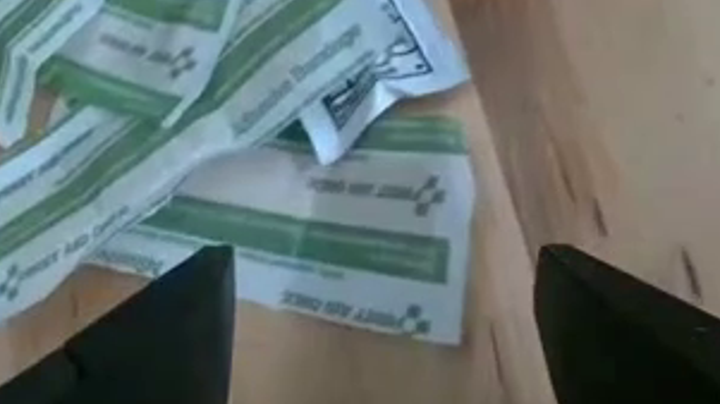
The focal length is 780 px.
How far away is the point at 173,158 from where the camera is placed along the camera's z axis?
0.458ft

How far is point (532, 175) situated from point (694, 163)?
0.94 inches

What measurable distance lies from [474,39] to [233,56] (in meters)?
0.044

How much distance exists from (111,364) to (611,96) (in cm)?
8.8

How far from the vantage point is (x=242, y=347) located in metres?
0.132

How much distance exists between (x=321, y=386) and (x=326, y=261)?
0.020 m

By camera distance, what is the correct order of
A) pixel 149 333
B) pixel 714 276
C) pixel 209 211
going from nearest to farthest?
pixel 149 333
pixel 714 276
pixel 209 211

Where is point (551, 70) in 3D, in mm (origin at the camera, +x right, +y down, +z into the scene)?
(31, -22, 128)

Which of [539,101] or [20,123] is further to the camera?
[20,123]

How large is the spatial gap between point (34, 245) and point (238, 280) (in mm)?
41

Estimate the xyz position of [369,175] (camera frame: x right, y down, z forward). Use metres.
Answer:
(0.001, -0.005, 0.132)

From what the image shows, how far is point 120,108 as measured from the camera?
14.5 cm

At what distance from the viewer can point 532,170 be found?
0.126m

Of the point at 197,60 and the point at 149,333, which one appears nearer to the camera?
the point at 149,333

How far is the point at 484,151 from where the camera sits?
0.420 feet

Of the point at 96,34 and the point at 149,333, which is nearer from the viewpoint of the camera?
the point at 149,333

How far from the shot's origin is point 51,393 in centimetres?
6.6

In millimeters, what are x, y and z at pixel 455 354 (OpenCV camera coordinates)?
(15, 23, 123)

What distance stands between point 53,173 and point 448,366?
3.22 inches

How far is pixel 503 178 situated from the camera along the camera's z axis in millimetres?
126

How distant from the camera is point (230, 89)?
13.9cm

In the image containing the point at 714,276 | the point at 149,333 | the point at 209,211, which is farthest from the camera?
the point at 209,211

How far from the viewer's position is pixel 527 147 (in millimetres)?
126
